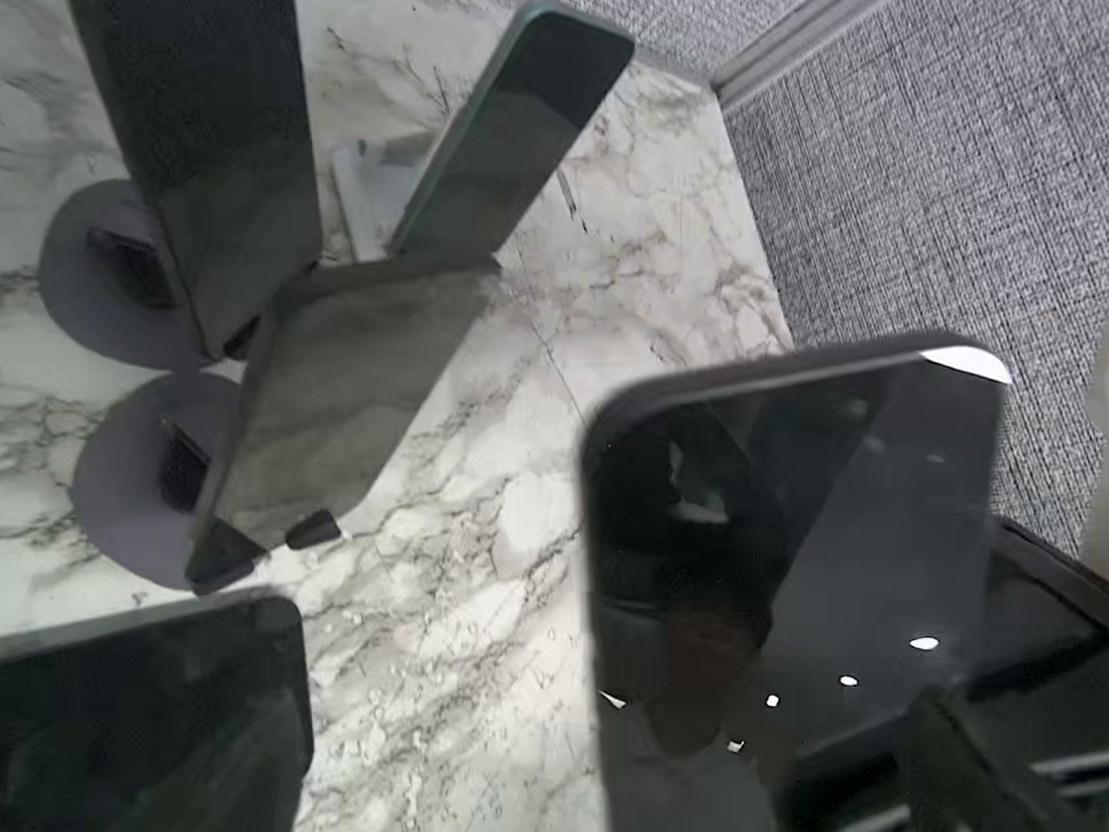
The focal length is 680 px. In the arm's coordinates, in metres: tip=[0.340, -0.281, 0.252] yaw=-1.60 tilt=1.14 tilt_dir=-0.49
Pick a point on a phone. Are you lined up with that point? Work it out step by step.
Phone: pixel (560, 58)
Where the gripper would land if it went straight down: (134, 732)
Error right in the image ≈ 0.062 m
Error up in the image ≈ 0.244 m
Image right, in the arm's axes = (cos(yaw), sin(yaw)) = (cos(-1.60), sin(-1.60)) = (-0.029, -1.000)
Image up, in the arm's axes = (-sin(yaw), cos(yaw)) = (1.000, -0.029)
Move = error right × image right + error up × image up = 0.062 × (-0.029, -1.000) + 0.244 × (1.000, -0.029) = (0.242, -0.069) m
New position = tip + move = (0.340, -0.281) + (0.242, -0.069) = (0.582, -0.350) m
Length of the move = √(0.242² + (-0.069)²) = 0.252 m
Lined up (within 0.02 m)? 0.252 ≥ 0.02, so no
